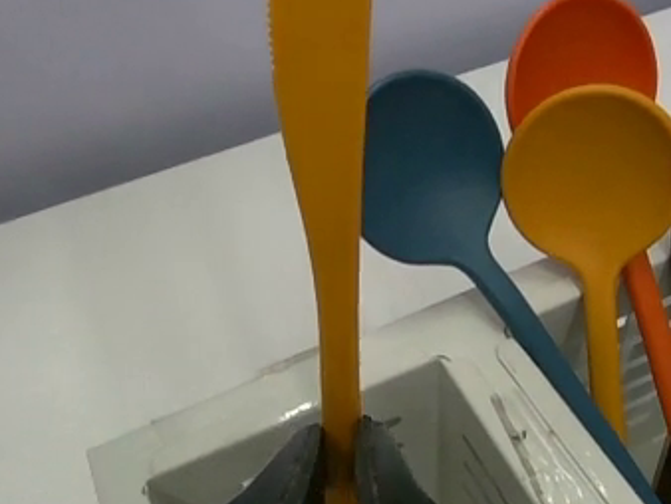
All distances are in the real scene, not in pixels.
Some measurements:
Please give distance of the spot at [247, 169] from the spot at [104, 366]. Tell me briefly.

roughly 14.0 cm

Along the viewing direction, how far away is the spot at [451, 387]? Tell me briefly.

The depth is 18.0 cm.

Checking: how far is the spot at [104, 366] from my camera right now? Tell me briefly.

Somewhere near 36.2 cm.

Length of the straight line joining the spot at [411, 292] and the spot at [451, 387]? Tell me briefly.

Straight line: 18.8 cm.

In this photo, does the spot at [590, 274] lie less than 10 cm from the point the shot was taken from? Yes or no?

No.

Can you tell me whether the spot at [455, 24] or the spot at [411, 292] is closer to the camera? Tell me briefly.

Going with the spot at [411, 292].

